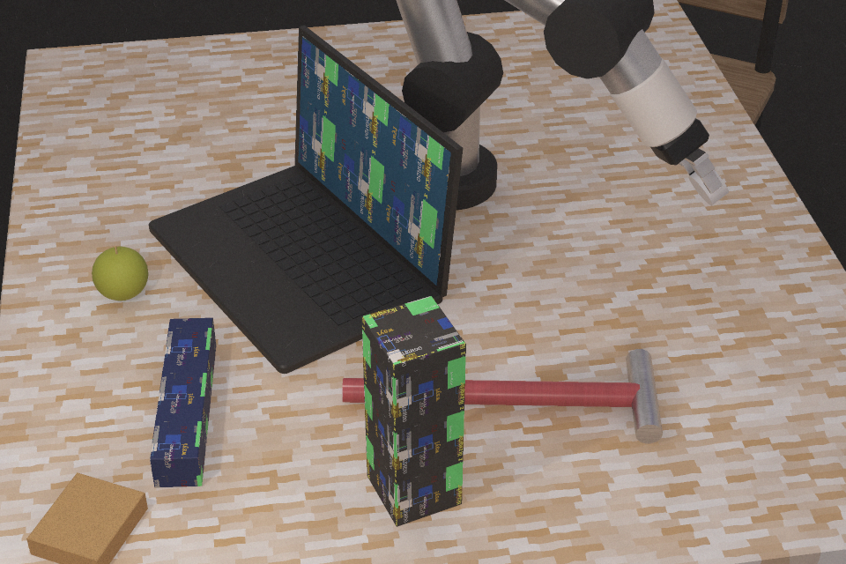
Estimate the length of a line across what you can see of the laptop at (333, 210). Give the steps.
Actual size ≈ 29.9 cm
Opposite edges: (241, 330), (412, 109)
Size in the image = sqrt((412 - 241)^2 + (330 - 109)^2) = 279 px
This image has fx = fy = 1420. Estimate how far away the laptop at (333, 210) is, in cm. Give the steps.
Depth = focal length * actual size / size in the image = 1420 * 29.9 / 279 = 152.2 cm
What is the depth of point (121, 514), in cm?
130.3
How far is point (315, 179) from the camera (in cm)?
172.4
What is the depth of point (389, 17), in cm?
365.8
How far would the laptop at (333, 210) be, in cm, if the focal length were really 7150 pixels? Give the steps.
Depth = focal length * actual size / size in the image = 7150 * 29.9 / 279 = 766.3 cm
